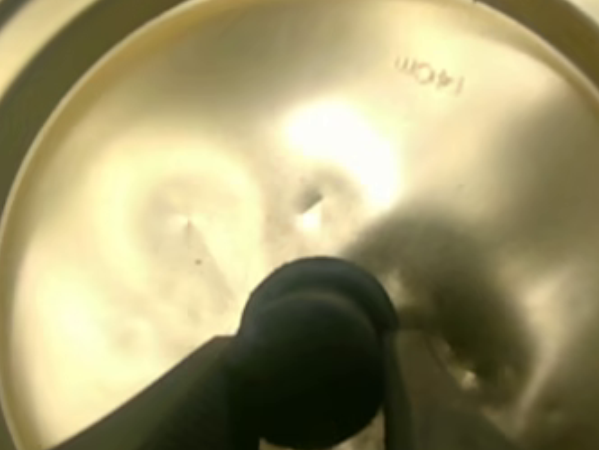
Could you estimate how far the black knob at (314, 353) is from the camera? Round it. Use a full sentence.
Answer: The z-distance from the camera to the black knob at (314, 353) is 5 inches.
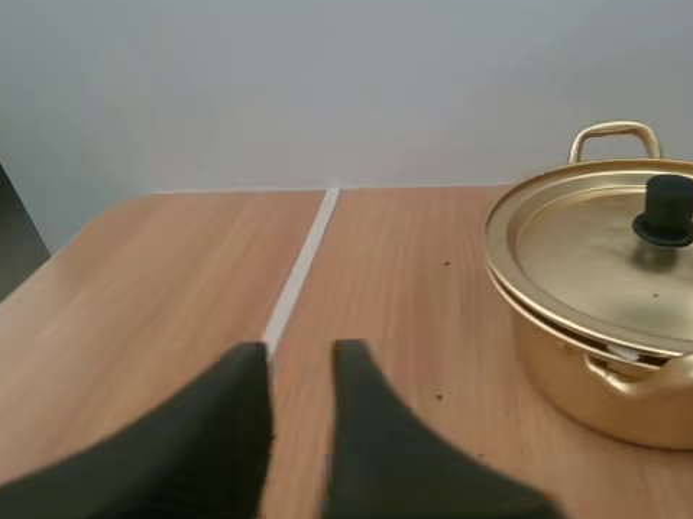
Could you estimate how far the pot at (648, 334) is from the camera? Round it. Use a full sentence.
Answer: The z-distance from the camera to the pot at (648, 334) is 8 inches.
